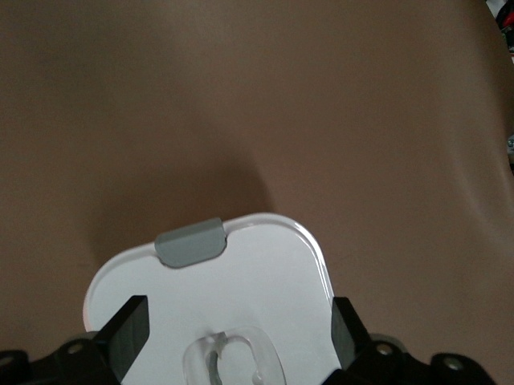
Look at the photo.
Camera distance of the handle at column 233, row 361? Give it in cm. 31.1
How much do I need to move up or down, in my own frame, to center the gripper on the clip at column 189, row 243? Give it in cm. 0.8 up
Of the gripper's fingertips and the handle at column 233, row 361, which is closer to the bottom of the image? the handle at column 233, row 361
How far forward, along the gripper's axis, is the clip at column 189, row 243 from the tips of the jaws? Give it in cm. 12.3
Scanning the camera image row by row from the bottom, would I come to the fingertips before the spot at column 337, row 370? no
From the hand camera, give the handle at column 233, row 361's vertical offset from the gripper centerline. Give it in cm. 11.6 down
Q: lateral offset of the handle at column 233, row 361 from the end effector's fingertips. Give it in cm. 1.6 to the left
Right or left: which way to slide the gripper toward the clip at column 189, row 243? left
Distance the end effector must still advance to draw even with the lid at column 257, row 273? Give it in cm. 13.3
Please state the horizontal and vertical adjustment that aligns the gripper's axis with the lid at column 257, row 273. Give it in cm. 0.8 to the right and 2.5 down
